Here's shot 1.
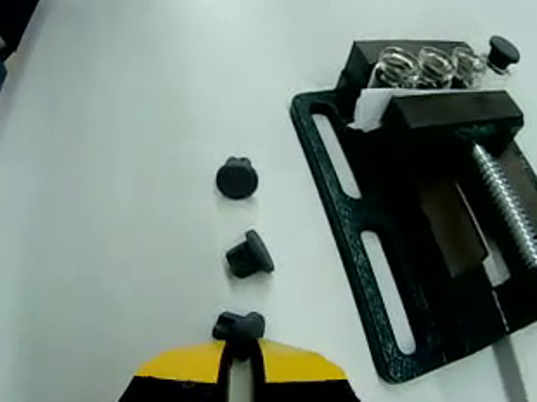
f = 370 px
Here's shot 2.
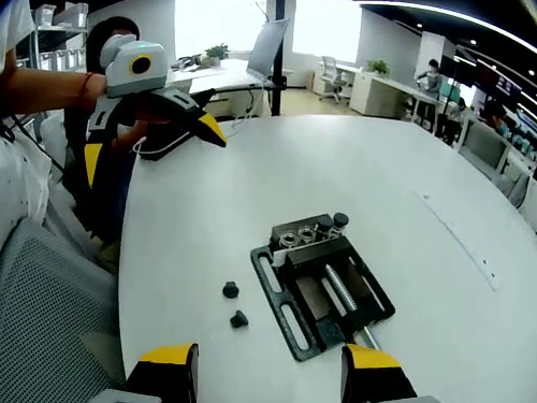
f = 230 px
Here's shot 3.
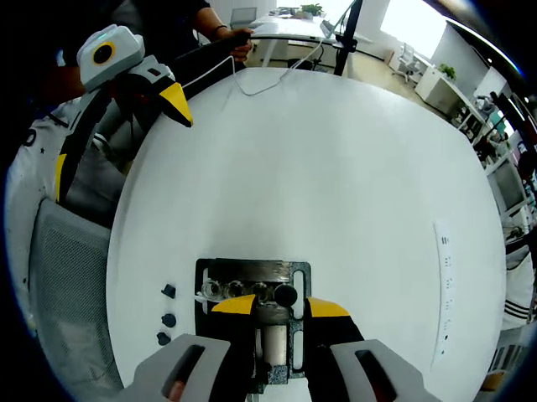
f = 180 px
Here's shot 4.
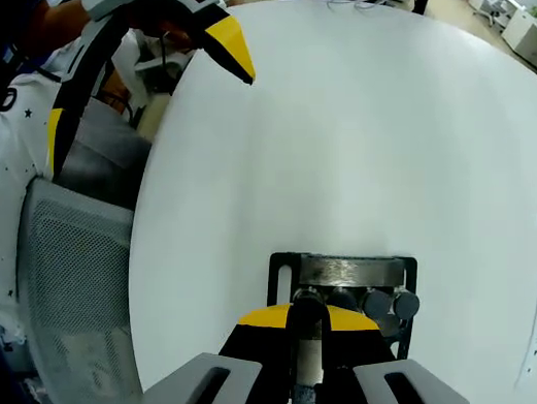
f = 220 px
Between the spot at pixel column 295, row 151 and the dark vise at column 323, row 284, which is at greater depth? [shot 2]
The spot at pixel column 295, row 151.
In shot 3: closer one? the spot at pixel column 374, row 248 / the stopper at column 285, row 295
The stopper at column 285, row 295.
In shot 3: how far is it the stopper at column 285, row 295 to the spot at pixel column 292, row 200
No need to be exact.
13 cm.
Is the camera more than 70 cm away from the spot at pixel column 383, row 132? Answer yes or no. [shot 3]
No.
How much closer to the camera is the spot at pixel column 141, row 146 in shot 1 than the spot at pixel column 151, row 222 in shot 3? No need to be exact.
4 cm.
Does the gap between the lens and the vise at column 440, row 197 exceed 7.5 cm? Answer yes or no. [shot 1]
Yes.
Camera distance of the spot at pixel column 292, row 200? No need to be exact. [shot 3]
24 cm.
